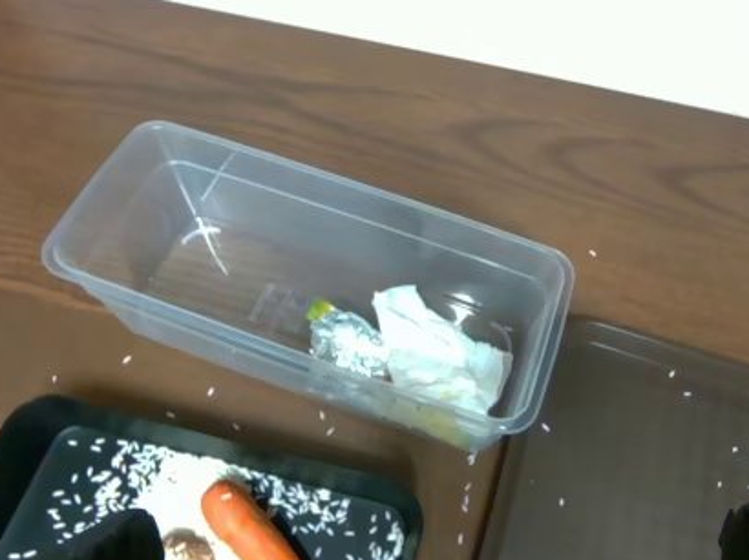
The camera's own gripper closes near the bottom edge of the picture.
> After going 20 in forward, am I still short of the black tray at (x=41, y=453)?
no
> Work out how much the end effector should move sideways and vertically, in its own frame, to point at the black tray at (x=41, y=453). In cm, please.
left 27.0 and down 17.7
